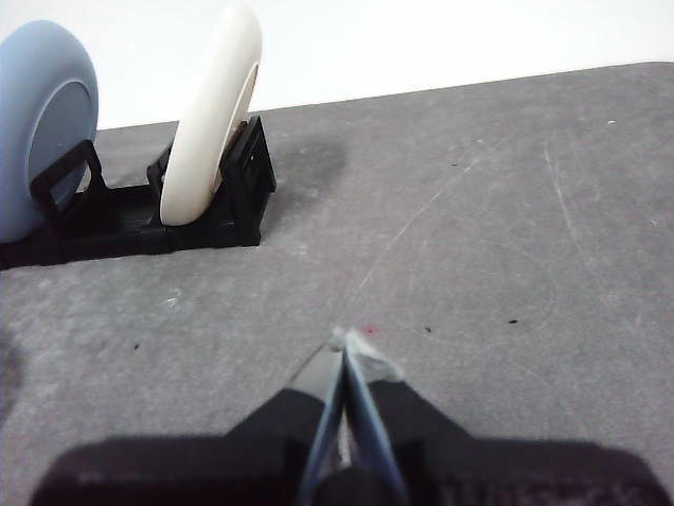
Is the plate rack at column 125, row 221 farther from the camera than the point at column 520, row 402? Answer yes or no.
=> Yes
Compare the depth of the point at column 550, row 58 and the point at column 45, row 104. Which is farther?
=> The point at column 550, row 58
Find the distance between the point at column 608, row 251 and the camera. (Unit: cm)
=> 34.1 centimetres
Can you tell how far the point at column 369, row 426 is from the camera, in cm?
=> 8.9 centimetres
